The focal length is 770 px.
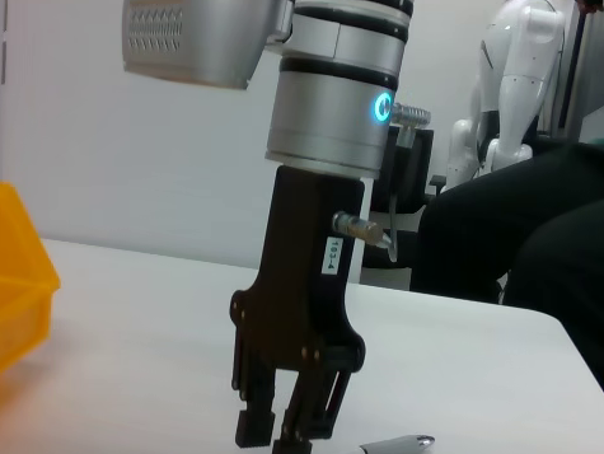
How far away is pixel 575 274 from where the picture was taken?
3.243 feet

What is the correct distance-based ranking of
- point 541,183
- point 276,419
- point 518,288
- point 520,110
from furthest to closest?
point 520,110 → point 541,183 → point 518,288 → point 276,419

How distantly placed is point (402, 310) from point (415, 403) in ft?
0.677

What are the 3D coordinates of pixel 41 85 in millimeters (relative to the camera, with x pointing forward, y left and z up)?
(814, 274, 149)

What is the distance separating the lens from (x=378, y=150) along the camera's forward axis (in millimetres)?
332

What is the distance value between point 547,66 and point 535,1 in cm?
16.4

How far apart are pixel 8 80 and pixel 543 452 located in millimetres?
638

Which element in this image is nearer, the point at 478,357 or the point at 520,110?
the point at 478,357

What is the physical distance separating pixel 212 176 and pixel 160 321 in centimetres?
22.5

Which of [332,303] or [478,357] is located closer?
[332,303]

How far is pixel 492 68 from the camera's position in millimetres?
1971

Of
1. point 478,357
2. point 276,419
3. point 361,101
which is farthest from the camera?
point 478,357

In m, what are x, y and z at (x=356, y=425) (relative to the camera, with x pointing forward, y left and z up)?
(0.487, -0.034, -0.125)

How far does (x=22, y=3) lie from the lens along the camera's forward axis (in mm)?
799

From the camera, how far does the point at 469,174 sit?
88.12 inches

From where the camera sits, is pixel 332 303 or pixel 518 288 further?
pixel 518 288

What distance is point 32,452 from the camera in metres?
0.410

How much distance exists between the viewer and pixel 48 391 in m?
0.483

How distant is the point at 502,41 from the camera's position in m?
1.905

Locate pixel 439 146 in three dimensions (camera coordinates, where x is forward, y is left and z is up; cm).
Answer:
(262.1, -46.1, 27.0)

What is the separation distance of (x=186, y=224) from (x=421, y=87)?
1.919 meters

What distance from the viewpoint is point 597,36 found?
191.7cm

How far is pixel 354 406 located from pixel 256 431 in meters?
0.141
